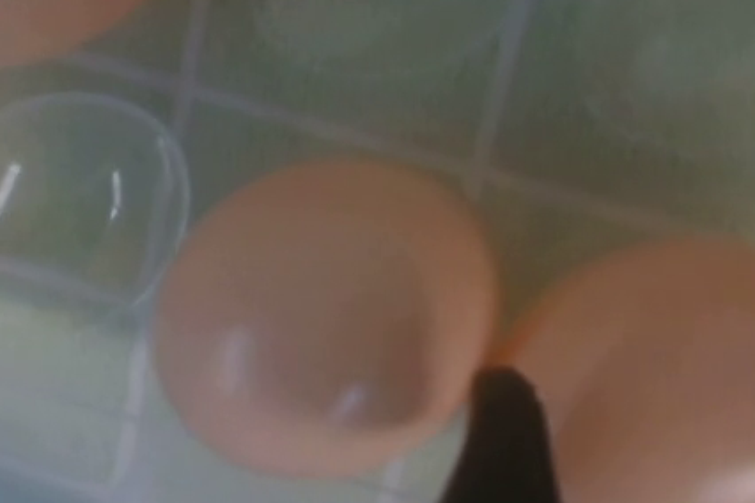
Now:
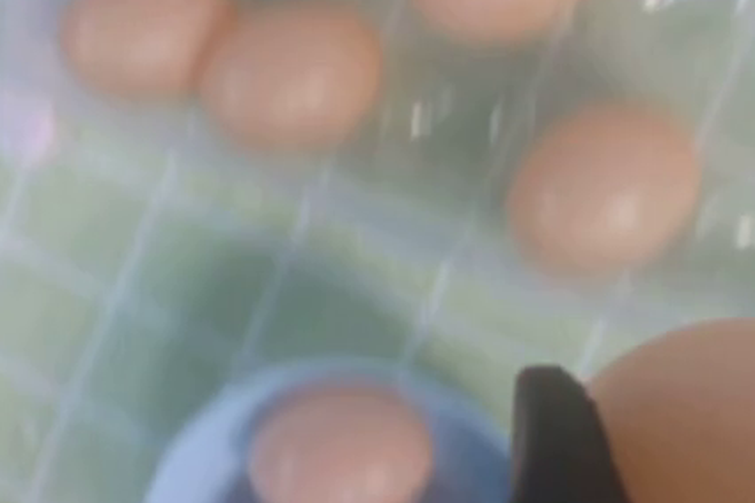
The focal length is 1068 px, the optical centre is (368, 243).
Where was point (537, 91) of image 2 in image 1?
[173, 102]
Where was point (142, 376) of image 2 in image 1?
out of view
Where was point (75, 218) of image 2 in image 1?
out of view
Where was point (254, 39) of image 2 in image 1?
out of view
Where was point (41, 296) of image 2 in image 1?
out of view
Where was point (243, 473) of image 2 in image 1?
out of view
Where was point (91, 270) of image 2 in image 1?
out of view
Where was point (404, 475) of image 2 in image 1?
out of view
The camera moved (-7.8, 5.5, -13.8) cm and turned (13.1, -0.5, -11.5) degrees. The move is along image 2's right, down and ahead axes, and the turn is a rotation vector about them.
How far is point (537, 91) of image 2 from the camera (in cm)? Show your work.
Match in image 1: (173, 102)
Lens distortion: small
Without the rotation = (173, 102) rotated by (-13.1, 0.5, 11.5) degrees = (191, 311)
Disparity in x = 191 - 537 = -346 px
Pixels from centre = 191 - 368 = -177 px
Depth = (focal length * move right - pixels from centre * move ahead) / disparity = (1068 * (-7.8) - (-177) * (-13.8)) / (-346) = (-8330.4 - 2442.6) / (-346) = -10773 / (-346) = 31.1 cm
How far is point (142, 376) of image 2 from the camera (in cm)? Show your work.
Match in image 1: out of view, so can't triangulate
Depth by eye: about 35.2 cm
